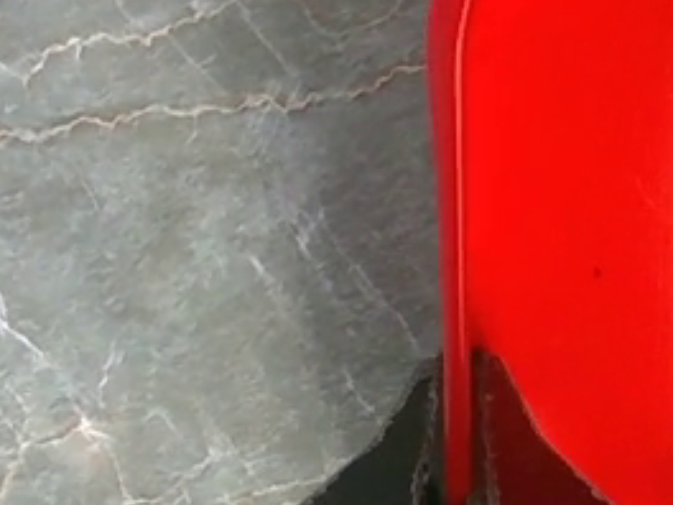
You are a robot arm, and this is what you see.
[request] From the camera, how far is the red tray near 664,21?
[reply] Looks like 134 millimetres.
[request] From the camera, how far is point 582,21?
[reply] Looks like 136 millimetres.
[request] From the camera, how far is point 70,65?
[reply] Looks like 149 millimetres.
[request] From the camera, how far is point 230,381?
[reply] Looks like 161 millimetres.
